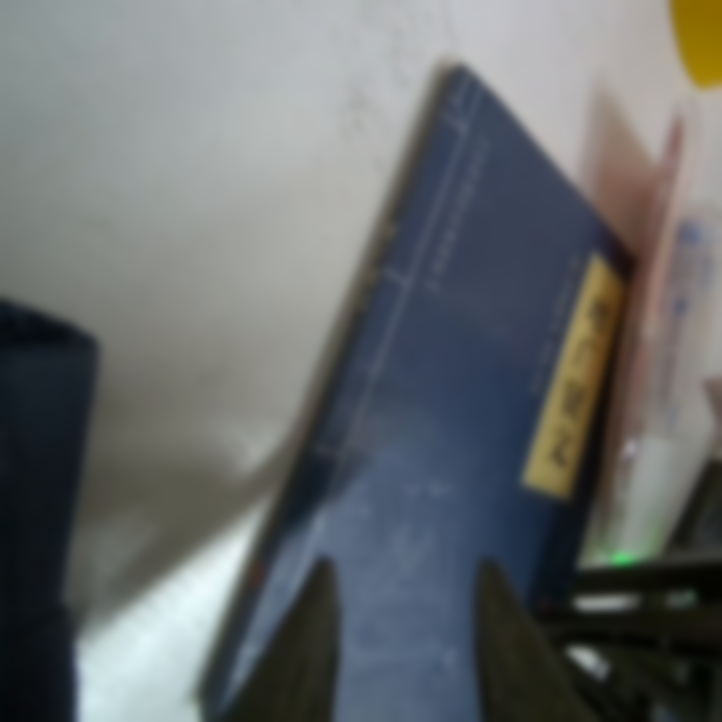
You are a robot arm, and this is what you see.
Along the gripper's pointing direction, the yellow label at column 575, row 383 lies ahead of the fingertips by 9 centimeters.
